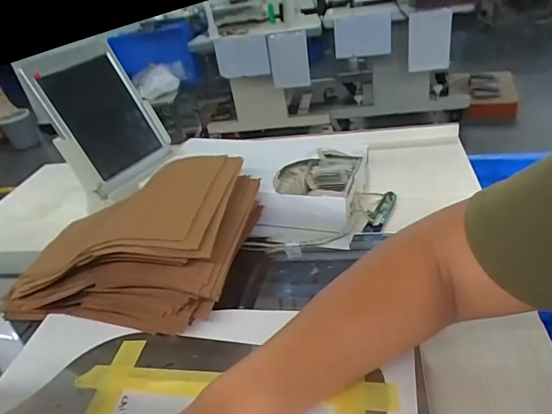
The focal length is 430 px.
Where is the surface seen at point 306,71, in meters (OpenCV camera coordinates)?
(0.182, -0.821, 2.588)

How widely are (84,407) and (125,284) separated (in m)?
0.110

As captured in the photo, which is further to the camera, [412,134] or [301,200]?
[412,134]

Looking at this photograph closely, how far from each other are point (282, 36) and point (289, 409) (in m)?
2.379

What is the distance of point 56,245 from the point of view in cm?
58.3

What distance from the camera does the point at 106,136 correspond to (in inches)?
25.28

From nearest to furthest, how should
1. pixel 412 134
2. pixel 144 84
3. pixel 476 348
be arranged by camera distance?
pixel 476 348 < pixel 412 134 < pixel 144 84

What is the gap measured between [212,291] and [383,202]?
284 mm

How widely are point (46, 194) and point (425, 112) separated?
7.909 feet

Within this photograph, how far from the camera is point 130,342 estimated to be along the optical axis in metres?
0.423

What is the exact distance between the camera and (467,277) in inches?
12.56

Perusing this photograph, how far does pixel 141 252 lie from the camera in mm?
420

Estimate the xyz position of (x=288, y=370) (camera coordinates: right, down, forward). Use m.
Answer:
(0.009, 0.117, 0.305)

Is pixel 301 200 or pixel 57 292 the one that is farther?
pixel 301 200

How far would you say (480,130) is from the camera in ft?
8.211

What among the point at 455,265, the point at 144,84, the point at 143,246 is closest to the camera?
the point at 455,265

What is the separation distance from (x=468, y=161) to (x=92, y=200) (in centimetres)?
60.4

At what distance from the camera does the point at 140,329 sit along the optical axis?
42.9cm

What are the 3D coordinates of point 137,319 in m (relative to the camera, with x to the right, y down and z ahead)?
(-0.137, 0.112, 0.425)

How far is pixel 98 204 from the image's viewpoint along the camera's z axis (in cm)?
65.8

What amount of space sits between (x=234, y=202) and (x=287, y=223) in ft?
0.320

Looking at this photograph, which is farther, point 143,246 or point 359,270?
point 143,246

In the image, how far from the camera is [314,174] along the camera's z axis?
2.016 ft
